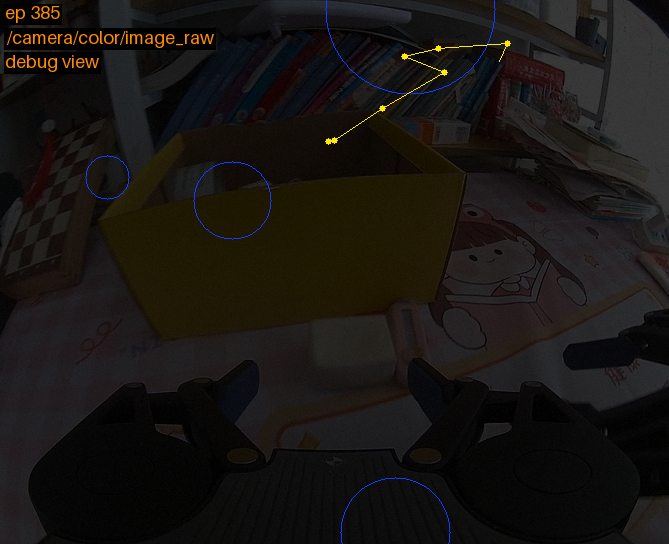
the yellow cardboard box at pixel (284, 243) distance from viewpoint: 19 centimetres.
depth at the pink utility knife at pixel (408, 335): 22 centimetres.
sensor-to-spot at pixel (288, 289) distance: 22 centimetres.
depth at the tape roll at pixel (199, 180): 28 centimetres.
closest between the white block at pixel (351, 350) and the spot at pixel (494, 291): The white block at pixel (351, 350).
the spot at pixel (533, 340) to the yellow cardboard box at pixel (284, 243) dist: 21 centimetres.
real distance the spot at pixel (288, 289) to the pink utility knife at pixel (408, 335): 9 centimetres.
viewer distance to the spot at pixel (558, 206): 42 centimetres.
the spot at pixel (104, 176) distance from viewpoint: 39 centimetres.
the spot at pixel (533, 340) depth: 22 centimetres.
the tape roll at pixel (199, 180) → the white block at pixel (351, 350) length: 23 centimetres.
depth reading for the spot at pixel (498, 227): 35 centimetres.
